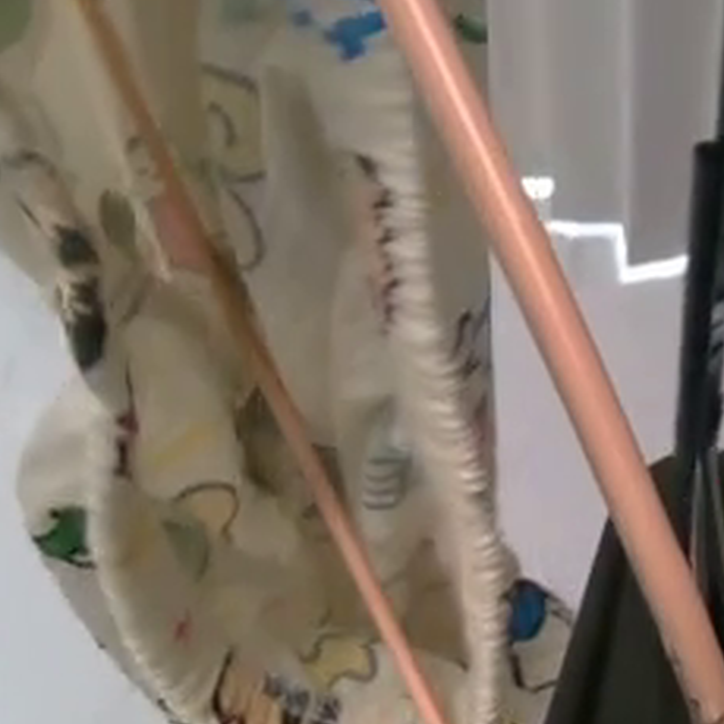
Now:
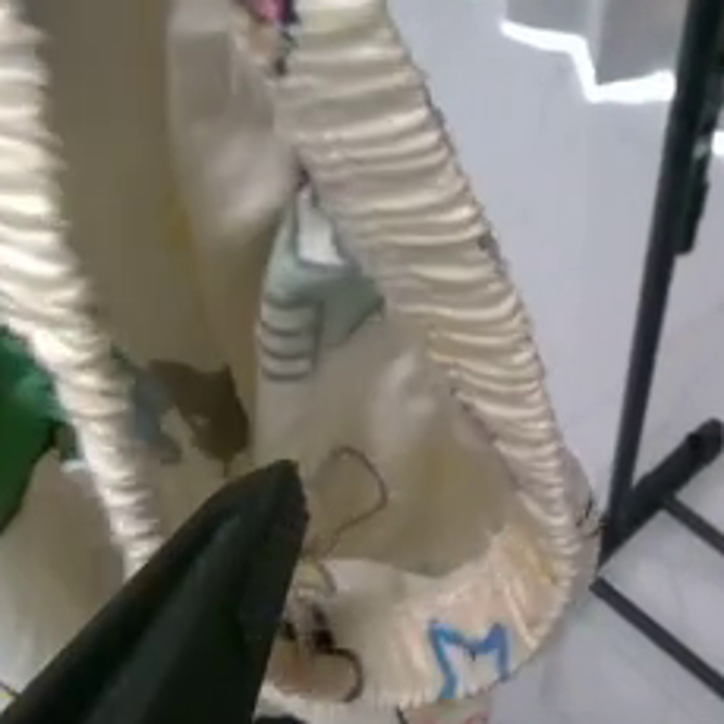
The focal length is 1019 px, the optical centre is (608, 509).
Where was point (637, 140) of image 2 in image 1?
[661, 315]
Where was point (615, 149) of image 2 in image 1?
[646, 323]
